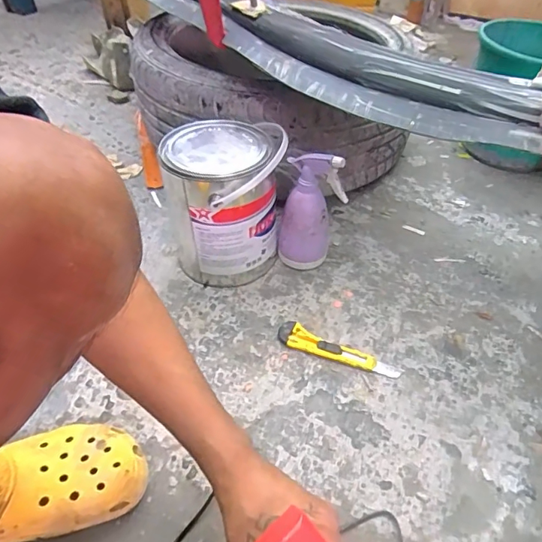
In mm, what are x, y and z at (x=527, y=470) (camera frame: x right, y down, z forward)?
(312, 241, 540)

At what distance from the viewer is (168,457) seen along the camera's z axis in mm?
578

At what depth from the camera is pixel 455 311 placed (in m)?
0.71

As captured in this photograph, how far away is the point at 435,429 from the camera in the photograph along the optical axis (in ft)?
1.90

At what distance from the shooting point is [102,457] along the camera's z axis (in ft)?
1.76

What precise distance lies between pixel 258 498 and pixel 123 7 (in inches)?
59.21

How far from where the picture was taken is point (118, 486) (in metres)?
0.52

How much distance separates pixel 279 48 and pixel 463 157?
571mm

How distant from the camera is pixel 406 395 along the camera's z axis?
61.1 centimetres

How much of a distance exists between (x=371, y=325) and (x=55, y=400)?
43.0 cm

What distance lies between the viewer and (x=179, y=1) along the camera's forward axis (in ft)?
2.61

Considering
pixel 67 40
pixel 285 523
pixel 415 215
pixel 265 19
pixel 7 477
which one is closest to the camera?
pixel 285 523

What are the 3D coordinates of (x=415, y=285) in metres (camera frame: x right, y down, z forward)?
(0.245, 0.023, 0.752)

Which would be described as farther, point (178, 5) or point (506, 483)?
point (178, 5)

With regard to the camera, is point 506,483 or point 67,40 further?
point 67,40

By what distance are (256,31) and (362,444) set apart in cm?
60.6

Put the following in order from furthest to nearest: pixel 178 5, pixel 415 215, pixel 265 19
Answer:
pixel 415 215 > pixel 178 5 > pixel 265 19

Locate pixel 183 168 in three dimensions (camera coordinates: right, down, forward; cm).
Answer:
(-11.2, -13.9, 63.2)

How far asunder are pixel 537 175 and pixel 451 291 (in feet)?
1.52

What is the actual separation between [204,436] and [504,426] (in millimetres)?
408

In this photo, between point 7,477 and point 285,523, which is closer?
point 285,523

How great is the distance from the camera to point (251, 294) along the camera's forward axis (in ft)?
2.43

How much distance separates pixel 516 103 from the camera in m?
0.52
